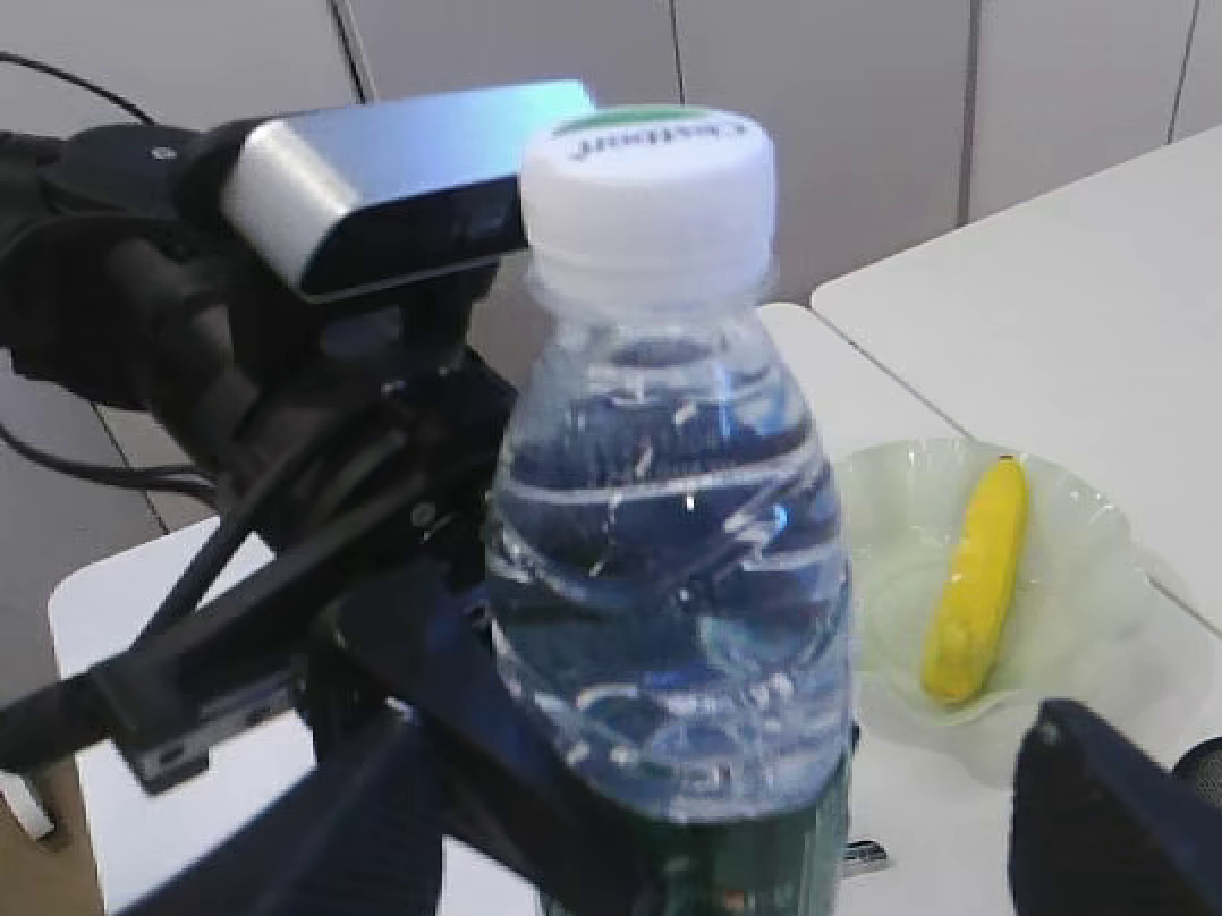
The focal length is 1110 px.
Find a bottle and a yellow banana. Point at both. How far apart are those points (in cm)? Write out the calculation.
Bottle: at (667, 556), depth ≈ 18.8 cm
Yellow banana: at (964, 633), depth ≈ 61.5 cm
Difference across the image ≈ 15.4 cm
Depth difference = 61.5 - 18.8 = 42.7 cm
Total distance = sqrt(difference across the image^2 + depth difference^2) = sqrt(15.4^2 + 42.7^2) = 45.4 cm
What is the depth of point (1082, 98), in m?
1.44
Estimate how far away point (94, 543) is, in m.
1.40
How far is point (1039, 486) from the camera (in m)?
0.70
